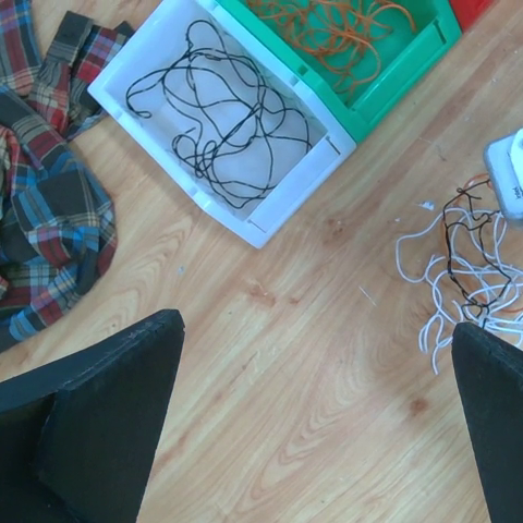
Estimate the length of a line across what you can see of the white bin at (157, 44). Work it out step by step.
Actual size ≈ 18.6 cm
Edge pixels: (135, 33), (307, 198)
Size in the image = √((307 - 135)² + (198 - 33)²) = 238 px
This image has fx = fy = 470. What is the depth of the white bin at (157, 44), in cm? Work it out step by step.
Depth = focal length · actual size / size in the image = 470 · 18.6 / 238 = 36.7 cm
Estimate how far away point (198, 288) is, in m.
0.439
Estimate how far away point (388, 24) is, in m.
0.406
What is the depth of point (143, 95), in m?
0.394
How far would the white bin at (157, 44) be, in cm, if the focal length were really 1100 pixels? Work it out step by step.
Depth = focal length · actual size / size in the image = 1100 · 18.6 / 238 = 86.0 cm
